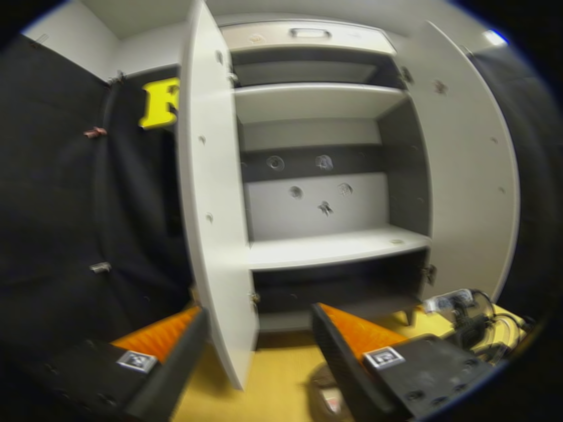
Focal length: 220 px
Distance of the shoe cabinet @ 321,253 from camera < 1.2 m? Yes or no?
Yes.
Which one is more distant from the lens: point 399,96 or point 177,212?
Point 177,212.
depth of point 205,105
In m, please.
About 0.235 m.
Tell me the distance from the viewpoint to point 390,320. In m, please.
About 0.533 m.
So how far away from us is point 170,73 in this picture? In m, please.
About 0.814 m.
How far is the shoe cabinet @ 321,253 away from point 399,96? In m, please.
About 0.538 m.
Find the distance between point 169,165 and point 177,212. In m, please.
About 0.251 m.
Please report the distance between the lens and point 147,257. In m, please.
About 0.853 m.
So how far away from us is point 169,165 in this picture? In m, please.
About 0.865 m.
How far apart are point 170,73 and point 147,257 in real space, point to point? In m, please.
About 1.095 m.
